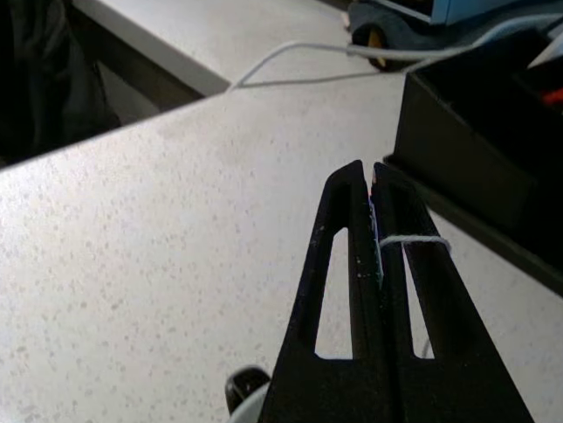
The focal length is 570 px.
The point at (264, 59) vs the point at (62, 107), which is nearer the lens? The point at (264, 59), by the look of it.
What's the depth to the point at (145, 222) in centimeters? Somewhere near 41.5 cm.
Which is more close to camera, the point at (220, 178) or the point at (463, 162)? The nearer one is the point at (463, 162).
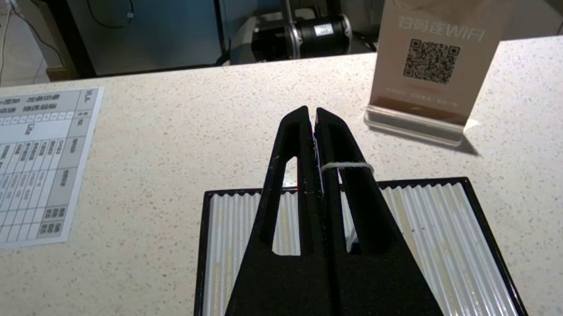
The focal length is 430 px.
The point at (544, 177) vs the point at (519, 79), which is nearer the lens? The point at (544, 177), by the look of it.
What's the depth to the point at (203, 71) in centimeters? Somewhere near 52.0 cm.
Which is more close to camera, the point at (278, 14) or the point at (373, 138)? The nearer one is the point at (373, 138).
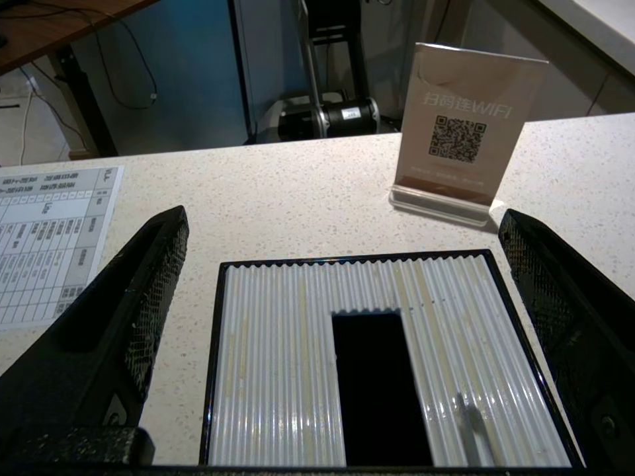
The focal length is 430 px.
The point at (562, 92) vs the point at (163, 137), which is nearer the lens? The point at (562, 92), by the look of it.
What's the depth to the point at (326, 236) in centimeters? Somewhere near 42.2 cm.
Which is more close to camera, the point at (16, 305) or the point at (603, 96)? The nearer one is the point at (16, 305).
